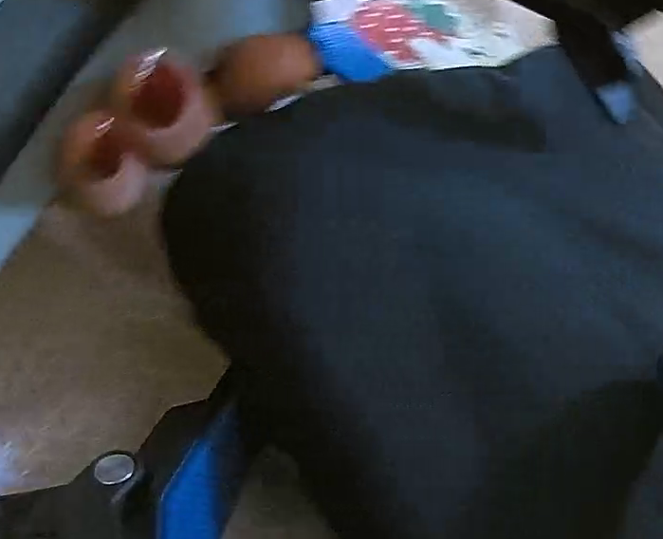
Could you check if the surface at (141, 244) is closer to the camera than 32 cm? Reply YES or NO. YES
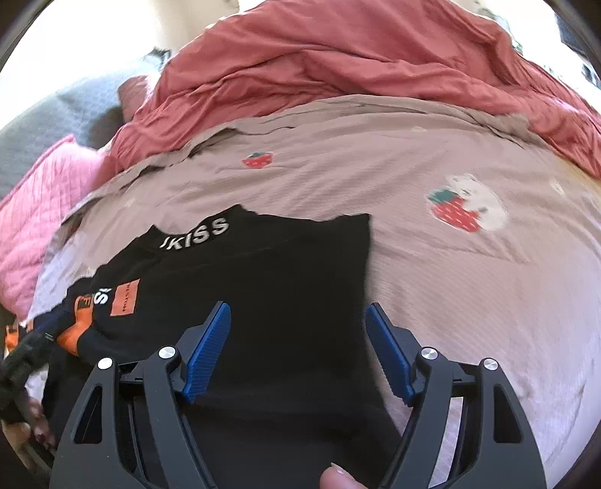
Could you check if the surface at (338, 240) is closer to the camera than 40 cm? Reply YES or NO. YES
